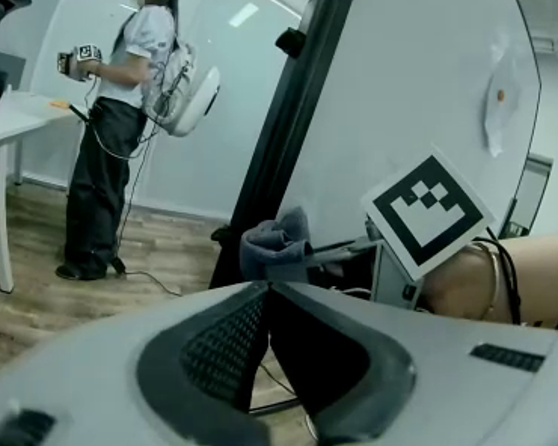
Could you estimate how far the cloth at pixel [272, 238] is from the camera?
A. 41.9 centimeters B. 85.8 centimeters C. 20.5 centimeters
C. 20.5 centimeters
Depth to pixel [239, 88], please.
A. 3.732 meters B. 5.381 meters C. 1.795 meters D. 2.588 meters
C. 1.795 meters
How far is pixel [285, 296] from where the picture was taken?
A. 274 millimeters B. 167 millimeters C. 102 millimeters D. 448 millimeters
C. 102 millimeters
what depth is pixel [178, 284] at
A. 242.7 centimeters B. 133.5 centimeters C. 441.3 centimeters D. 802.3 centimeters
B. 133.5 centimeters
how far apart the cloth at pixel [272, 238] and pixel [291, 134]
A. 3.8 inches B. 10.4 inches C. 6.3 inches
A. 3.8 inches
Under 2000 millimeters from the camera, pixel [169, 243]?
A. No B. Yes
B. Yes
